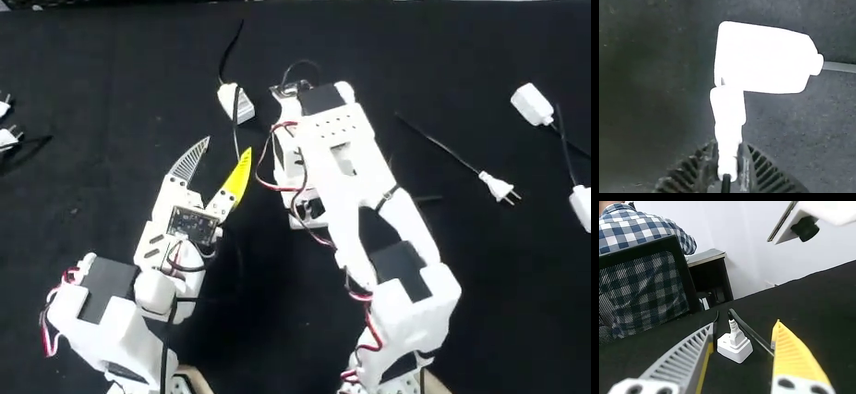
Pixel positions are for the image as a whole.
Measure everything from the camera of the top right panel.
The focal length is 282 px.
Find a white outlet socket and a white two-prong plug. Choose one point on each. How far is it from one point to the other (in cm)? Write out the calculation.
White outlet socket: at (765, 58), depth ≈ 13.8 cm
White two-prong plug: at (727, 120), depth ≈ 13.0 cm
Gap across the image ≈ 3.5 cm
Depth gap = 13.8 − 13.0 = 0.8 cm
Total distance = √(gap across the image² + depth gap²) = √(3.5² + 0.8²) = 3.6 cm
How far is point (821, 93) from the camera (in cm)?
17.1
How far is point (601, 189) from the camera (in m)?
0.234
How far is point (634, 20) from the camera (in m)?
0.147
